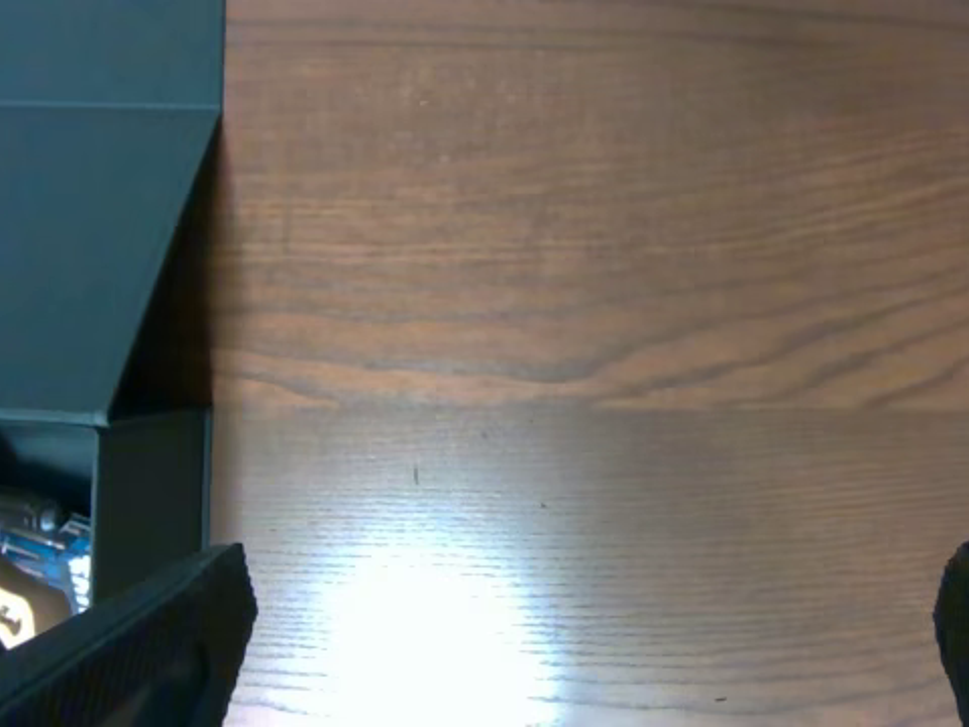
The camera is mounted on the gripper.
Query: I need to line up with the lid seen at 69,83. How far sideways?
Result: Estimate: 27.9 cm to the left.
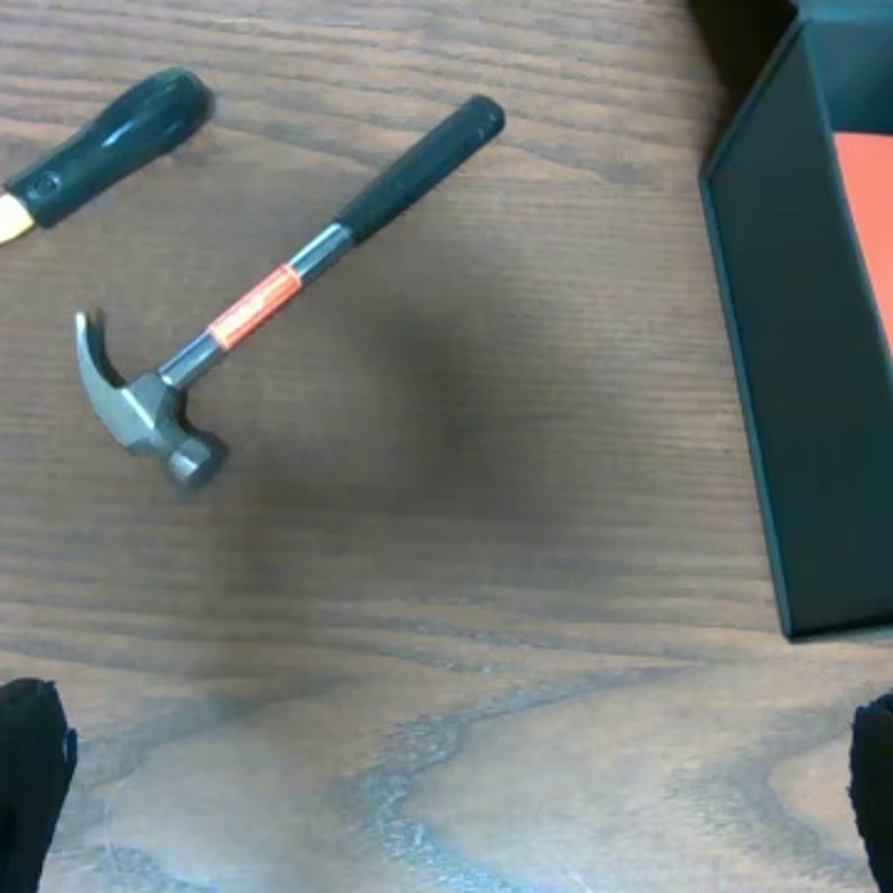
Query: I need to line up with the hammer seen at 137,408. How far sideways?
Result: Estimate: 10.0 cm to the left.
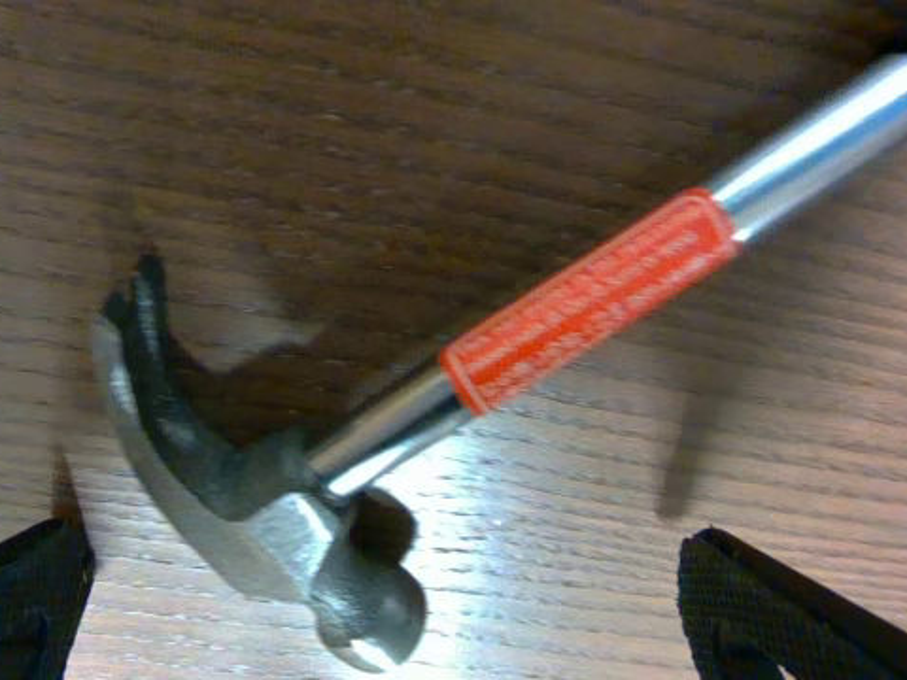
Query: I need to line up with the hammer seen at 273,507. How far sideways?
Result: Estimate: 1.3 cm to the left.
